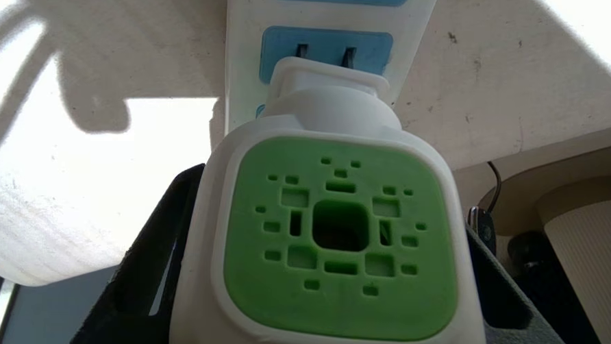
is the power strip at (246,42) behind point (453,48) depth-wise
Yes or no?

No

